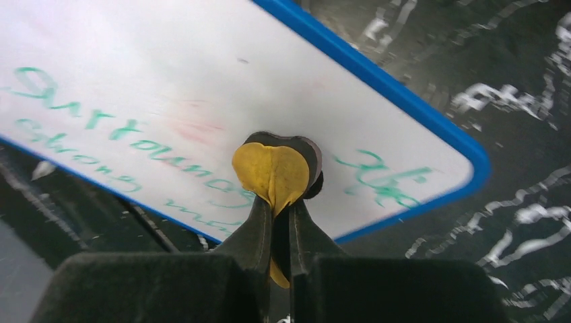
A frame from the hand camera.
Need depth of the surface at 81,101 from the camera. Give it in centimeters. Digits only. 15.0
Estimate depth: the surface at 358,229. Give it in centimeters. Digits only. 17.5
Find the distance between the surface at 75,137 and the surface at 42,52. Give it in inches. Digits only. 2.5
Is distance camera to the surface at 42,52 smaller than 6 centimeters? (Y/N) N.
